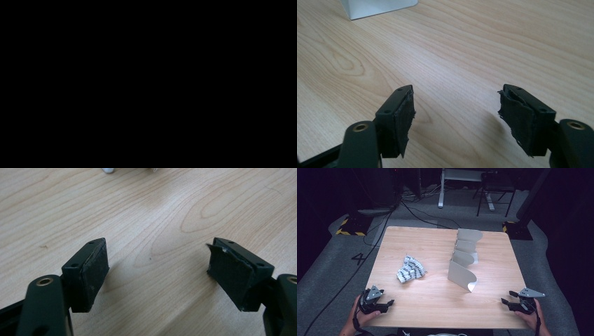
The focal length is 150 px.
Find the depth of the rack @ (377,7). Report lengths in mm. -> 191mm
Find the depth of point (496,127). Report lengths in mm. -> 109mm
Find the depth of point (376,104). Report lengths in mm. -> 118mm
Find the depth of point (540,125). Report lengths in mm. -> 65mm
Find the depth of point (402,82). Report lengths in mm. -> 131mm
